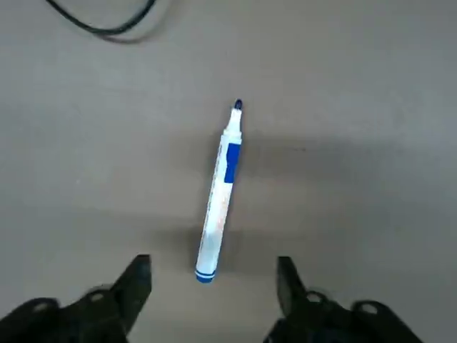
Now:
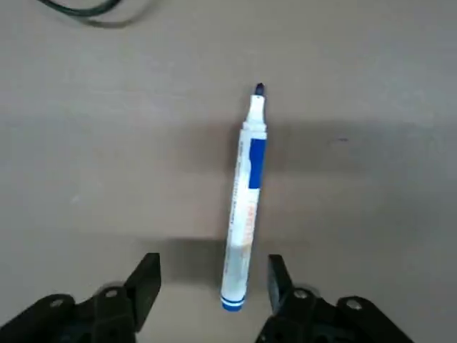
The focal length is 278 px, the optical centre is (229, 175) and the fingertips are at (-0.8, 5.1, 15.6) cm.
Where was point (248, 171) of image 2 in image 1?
[224, 169]
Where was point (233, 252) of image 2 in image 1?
[208, 235]
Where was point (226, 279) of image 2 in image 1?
[200, 257]
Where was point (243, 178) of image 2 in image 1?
[220, 174]
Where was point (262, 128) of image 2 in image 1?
[238, 135]
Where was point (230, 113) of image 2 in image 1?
[213, 122]
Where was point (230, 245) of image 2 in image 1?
[206, 228]
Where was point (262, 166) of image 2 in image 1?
[236, 166]
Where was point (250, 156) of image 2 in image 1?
[227, 157]
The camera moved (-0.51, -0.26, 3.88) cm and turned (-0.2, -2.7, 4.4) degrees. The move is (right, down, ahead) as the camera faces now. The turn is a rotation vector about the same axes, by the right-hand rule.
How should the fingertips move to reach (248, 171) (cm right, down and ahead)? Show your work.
In image 1: (224, 169)
Lens distortion: small
Without the rotation = (224, 169) rotated by (0.2, 2.7, -4.4) degrees = (237, 168)
Disparity in x = 237 − 248 = -11 px
Pixels from centre = 237 − 229 = 8 px
Depth = (focal length × move right − pixels from centre × move ahead) / disparity = (278 × (-0.51) − 8 × 3.88) / (-11) = (-141.78 − 31.04) / (-11) = -172.82 / (-11) = 15.7 cm
Right of the camera = (x − centre x) × depth / focal length = (248 − 229) × 15.7 / 278 = 1.1 cm
Down from the camera = (y − centre y) × depth / focal length = (171 − 175) × 15.7 / 278 = -0.2 cm
Offset = (right, down, depth) − fingertips = (1.1, -0.2, 15.7) − (-0.8, 5.1, 15.6) = (1.9, -5.3, 0.1) cm
Would closing now pinch that exact spot? no
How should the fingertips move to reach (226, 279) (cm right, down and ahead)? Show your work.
In image 1: (200, 257)
Lens distortion: small
Without the rotation = (200, 257) rotated by (0.2, 2.7, -4.4) degrees = (219, 257)
Disparity in y = 257 − 279 = -22 px
Pixels from centre = 257 − 175 = 82 px
Depth = (focal length × move down − pixels from centre × move ahead) / disparity = (278 × (-0.26) − 82 × 3.88) / (-22) = (-72.28 − 318.16) / (-22) = -390.44 / (-22) = 17.7 cm
Right of the camera = (x − centre x) × depth / focal length = (226 − 229) × 17.7 / 278 = -0.2 cm
Down from the camera = (y − centre y) × depth / focal length = (279 − 175) × 17.7 / 278 = 6.6 cm
Offset = (right, down, depth) − fingertips = (-0.2, 6.6, 17.7) − (-0.8, 5.1, 15.6) = (0.6, 1.5, 2.1) cm
Would closing now pinch that exact spot? no
